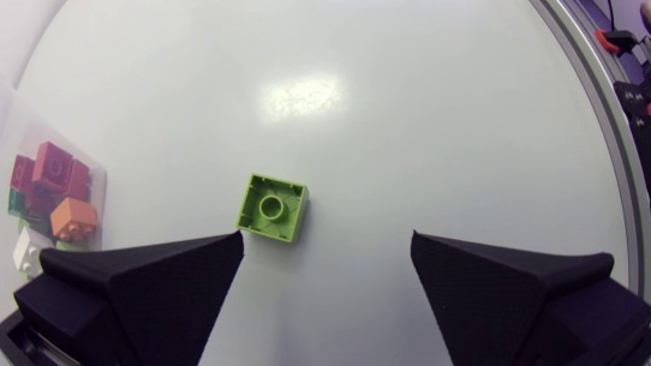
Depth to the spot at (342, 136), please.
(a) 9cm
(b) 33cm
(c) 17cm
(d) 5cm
(c)
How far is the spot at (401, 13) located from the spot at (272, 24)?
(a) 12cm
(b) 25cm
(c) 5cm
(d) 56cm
(a)
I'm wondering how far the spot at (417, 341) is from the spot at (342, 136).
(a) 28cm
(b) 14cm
(b)
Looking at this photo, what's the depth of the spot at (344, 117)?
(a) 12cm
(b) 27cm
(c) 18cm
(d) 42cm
(c)
